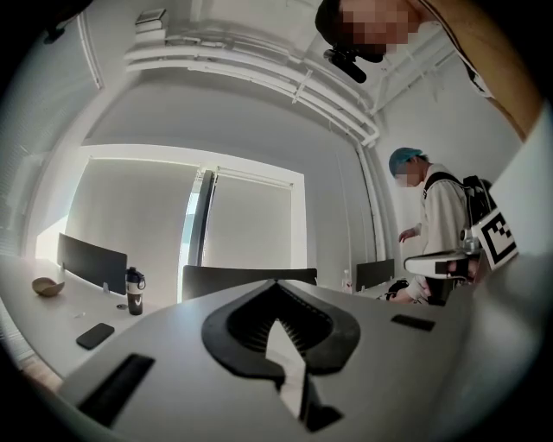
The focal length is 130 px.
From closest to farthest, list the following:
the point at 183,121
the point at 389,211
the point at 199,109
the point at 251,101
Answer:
the point at 183,121, the point at 199,109, the point at 251,101, the point at 389,211

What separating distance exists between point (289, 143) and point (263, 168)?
1.381 ft

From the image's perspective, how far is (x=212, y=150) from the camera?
2.709 feet

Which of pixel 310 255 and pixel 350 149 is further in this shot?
pixel 350 149

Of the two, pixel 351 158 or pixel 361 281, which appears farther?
pixel 351 158

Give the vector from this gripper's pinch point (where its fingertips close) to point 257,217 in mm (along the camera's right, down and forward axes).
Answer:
(-162, -75, 947)

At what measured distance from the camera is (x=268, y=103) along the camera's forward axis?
49.30 inches

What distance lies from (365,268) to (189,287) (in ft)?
4.36

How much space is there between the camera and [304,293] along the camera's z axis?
8.4 centimetres

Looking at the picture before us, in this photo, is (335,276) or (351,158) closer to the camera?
(335,276)

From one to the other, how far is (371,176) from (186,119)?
2.34 m

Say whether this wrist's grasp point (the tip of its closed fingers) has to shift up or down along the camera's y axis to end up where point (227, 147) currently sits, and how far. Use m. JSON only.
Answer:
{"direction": "up", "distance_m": 0.613}

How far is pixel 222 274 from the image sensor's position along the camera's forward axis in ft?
2.04

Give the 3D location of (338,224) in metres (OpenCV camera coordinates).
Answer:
(0.590, 0.032, 1.162)

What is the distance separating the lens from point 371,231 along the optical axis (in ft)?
4.56

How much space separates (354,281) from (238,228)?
3.627ft

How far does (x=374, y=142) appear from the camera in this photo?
5.711 ft

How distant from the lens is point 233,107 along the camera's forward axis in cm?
102.9

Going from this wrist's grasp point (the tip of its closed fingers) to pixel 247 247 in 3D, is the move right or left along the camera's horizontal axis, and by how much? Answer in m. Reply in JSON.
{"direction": "left", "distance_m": 0.225}

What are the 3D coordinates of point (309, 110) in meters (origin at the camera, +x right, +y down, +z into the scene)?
(0.476, -1.545, 1.481)

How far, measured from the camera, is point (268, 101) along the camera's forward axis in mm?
1261

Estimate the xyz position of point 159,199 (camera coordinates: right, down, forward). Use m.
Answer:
(-0.829, -0.149, 0.742)

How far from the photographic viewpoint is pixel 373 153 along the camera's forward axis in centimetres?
183.6

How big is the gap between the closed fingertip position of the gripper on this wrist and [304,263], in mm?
879

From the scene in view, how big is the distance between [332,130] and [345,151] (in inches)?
15.42

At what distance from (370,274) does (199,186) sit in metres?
1.69

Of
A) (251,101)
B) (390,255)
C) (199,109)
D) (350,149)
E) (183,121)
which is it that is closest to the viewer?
(183,121)
